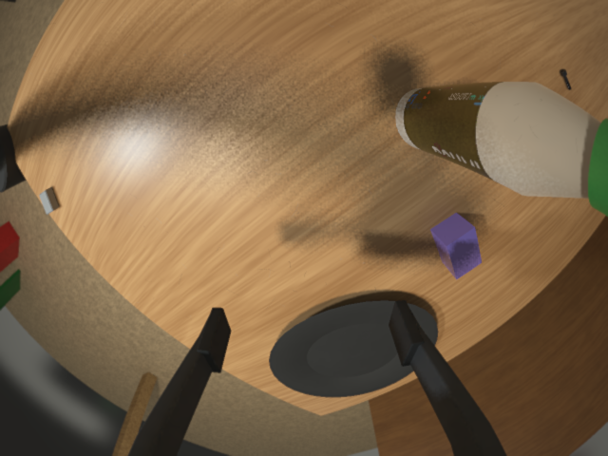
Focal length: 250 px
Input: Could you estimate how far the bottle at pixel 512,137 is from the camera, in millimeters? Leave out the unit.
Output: 59
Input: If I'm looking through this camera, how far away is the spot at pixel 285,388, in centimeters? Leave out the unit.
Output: 31.5
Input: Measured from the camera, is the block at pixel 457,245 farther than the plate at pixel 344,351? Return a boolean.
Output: False
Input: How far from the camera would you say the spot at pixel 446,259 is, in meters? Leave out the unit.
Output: 0.197
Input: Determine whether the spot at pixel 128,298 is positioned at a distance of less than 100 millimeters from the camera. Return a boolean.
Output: False
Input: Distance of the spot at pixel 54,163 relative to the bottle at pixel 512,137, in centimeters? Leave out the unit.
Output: 34.9
